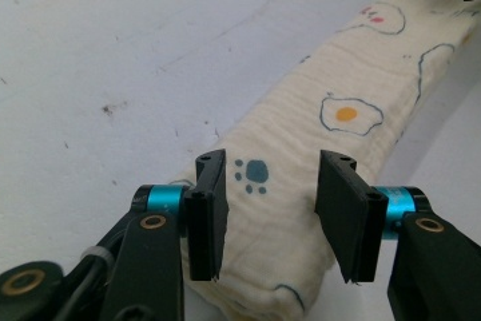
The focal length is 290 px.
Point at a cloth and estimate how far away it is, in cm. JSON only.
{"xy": [340, 107], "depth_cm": 15.1}
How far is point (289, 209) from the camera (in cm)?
10.1
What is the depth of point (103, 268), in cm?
6.1
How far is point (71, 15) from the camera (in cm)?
18.8
